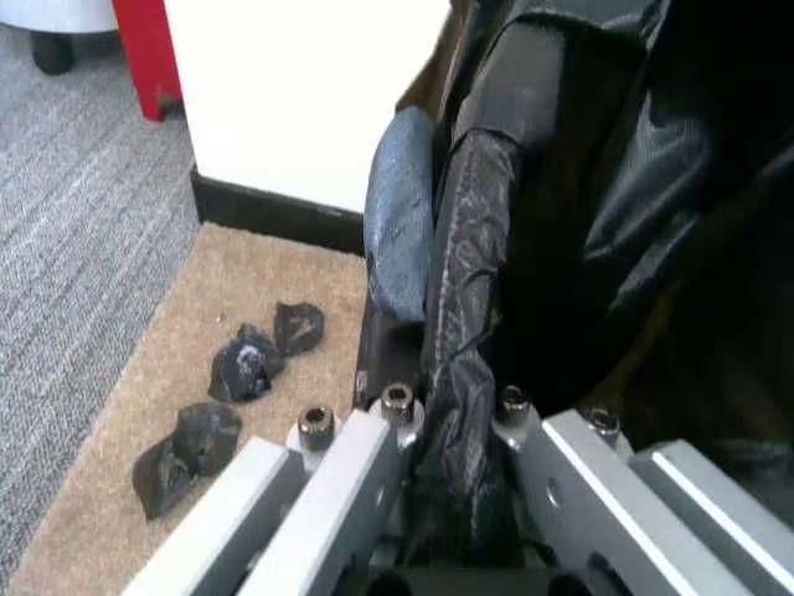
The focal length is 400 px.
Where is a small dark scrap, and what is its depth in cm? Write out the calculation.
Pixel: (299, 325)
Edge pixels: (274, 329), (323, 329)
Size in pixels = 323 - 274 = 49 px
True size ≈ 5.8 cm
Depth = focal length × true size / size in pixels = 400 × 5.8 / 49 = 47.3 cm
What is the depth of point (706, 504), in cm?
6.8
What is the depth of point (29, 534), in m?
0.34
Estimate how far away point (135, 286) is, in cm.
49.9
